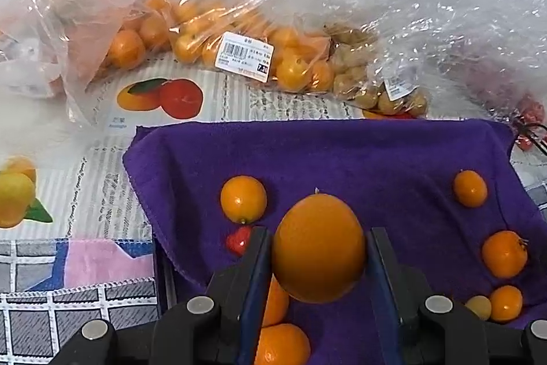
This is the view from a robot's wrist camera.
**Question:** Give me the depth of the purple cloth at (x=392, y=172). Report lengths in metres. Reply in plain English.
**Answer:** The purple cloth at (x=392, y=172) has a depth from the camera of 0.324 m.

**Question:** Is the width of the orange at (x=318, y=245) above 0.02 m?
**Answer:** yep

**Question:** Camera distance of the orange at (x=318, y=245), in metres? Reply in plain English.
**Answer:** Relative to the camera, the orange at (x=318, y=245) sits at a depth of 0.105 m.

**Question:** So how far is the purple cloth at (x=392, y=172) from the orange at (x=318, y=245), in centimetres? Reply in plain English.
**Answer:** The estimated distance from the orange at (x=318, y=245) to the purple cloth at (x=392, y=172) is 23.0 cm.

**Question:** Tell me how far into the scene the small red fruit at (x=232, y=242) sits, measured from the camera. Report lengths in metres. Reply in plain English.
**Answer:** The depth of the small red fruit at (x=232, y=242) is 0.230 m.

